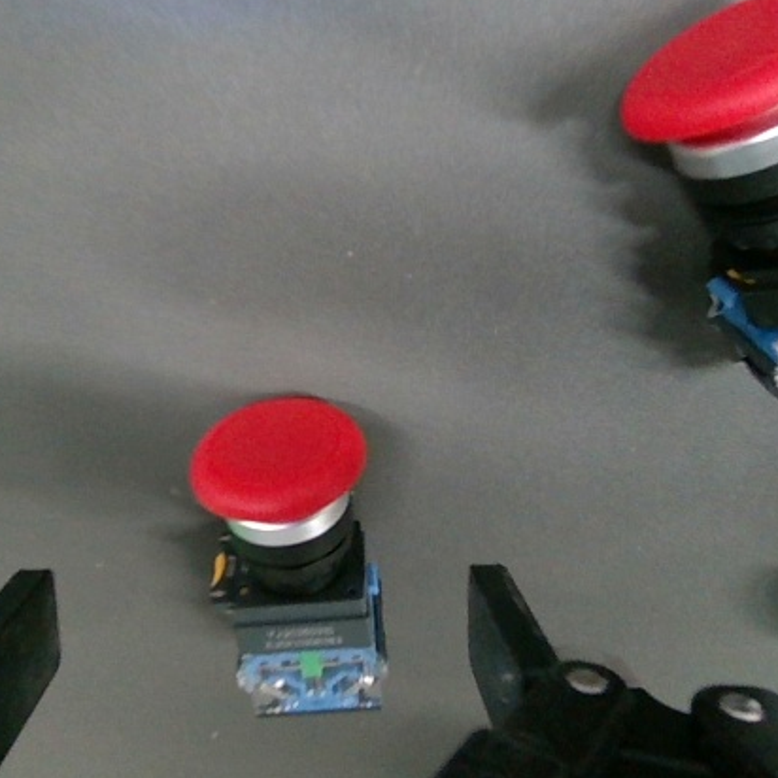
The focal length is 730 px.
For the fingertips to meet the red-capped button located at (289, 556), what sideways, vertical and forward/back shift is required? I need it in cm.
right: 0.6 cm, then up: 1.5 cm, then back: 0.3 cm
